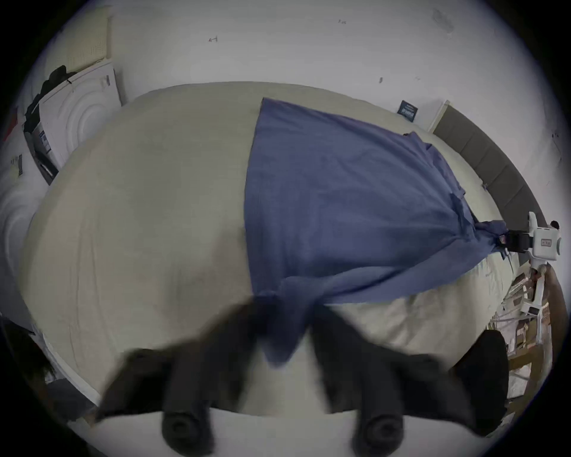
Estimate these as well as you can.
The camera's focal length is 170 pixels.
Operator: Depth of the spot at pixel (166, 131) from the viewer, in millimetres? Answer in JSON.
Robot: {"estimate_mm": 264}
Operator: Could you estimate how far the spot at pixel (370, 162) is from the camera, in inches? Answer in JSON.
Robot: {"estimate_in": 10.7}
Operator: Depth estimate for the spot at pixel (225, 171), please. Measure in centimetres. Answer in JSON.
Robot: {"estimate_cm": 21.2}
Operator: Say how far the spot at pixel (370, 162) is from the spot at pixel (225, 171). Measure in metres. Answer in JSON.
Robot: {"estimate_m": 0.250}
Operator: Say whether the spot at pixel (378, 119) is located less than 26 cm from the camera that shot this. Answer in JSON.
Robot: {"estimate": false}
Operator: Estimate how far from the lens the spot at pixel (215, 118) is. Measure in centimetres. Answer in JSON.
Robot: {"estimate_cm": 30.5}
